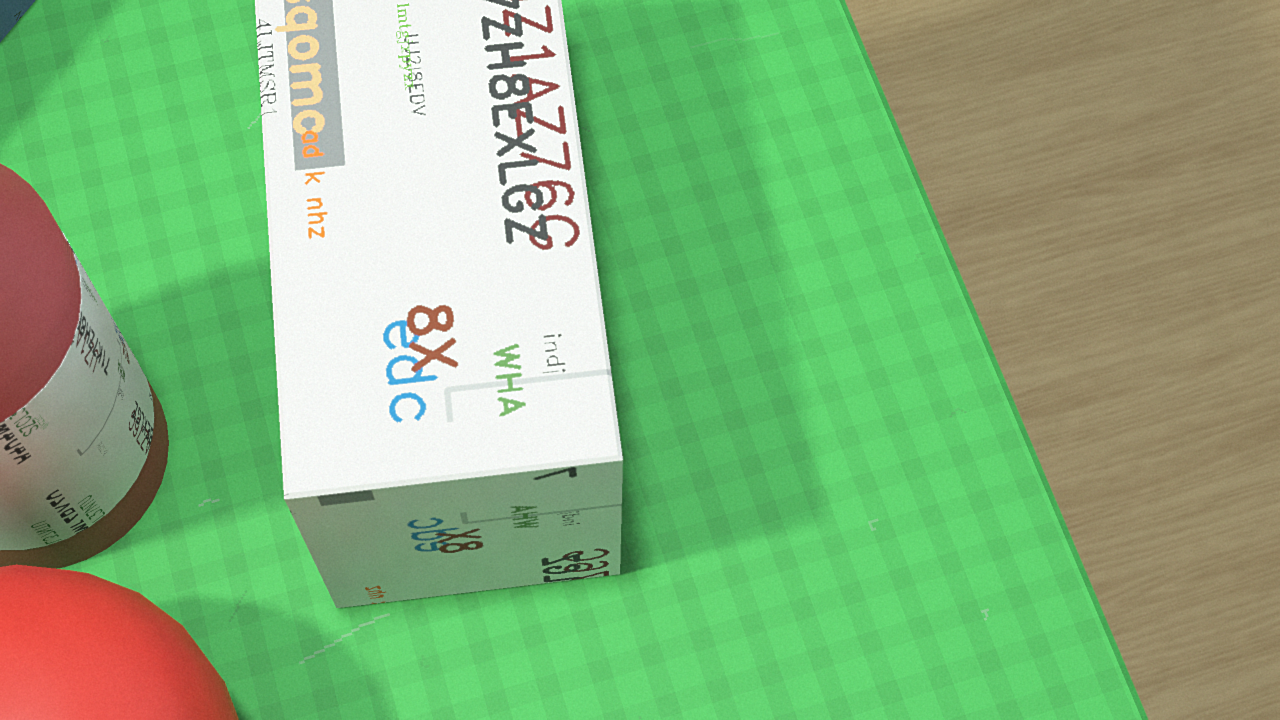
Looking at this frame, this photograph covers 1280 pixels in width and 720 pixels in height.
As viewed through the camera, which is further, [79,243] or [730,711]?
[79,243]

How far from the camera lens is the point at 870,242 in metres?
0.430

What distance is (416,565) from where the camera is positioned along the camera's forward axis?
37.4cm

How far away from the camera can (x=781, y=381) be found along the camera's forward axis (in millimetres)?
416

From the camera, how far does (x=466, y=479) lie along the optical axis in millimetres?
332

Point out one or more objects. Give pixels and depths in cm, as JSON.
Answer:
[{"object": "box", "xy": [435, 298], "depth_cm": 34.4}]

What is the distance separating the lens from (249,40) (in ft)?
1.471

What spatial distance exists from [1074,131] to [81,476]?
119.4 centimetres

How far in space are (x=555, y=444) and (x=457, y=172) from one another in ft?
0.189

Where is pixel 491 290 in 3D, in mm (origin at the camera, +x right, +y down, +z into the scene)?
(-27, -13, 345)

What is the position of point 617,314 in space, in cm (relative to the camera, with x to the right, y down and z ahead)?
(-0.5, -1.0, 42.2)

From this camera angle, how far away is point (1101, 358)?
4.534ft

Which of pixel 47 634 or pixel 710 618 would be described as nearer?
pixel 47 634

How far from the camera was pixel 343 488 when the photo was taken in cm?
33.0

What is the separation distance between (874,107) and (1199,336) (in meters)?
1.012

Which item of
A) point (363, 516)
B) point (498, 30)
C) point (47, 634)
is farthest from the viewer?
point (498, 30)

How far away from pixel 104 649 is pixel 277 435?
9.3 centimetres

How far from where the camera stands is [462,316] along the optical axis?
343 mm
